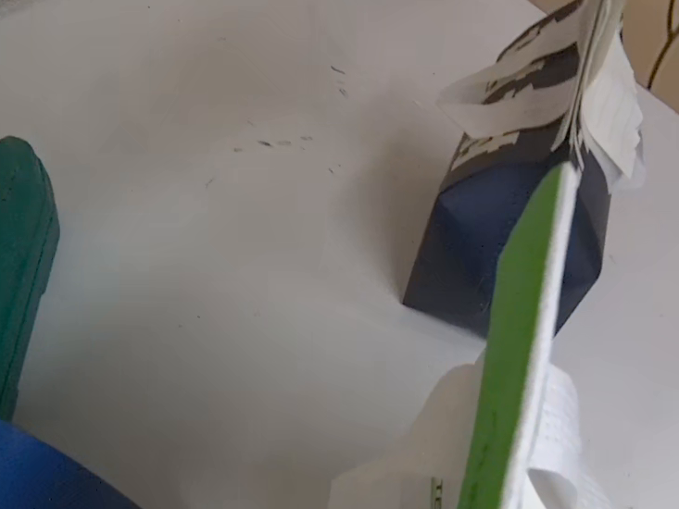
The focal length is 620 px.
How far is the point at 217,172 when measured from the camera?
18.15 inches

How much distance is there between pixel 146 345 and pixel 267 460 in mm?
96

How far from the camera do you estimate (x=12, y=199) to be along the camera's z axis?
360mm

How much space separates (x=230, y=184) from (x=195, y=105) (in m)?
0.073

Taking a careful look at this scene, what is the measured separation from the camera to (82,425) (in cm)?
35.1

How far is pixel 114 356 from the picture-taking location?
1.229 feet

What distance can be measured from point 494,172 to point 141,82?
300 mm

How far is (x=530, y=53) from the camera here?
343 millimetres

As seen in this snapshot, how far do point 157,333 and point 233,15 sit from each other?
28.4 cm

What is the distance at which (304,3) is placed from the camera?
1.908 ft

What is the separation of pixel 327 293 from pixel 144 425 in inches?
5.19

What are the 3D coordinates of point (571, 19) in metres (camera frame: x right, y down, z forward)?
(0.123, -0.113, 0.328)

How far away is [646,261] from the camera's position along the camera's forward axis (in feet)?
1.523

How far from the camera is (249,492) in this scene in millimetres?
336

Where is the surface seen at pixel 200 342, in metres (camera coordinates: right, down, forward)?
(-0.079, 0.052, 0.385)

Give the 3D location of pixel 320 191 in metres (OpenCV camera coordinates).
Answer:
(-0.010, -0.039, 0.464)

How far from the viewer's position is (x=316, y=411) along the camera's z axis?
0.366 meters
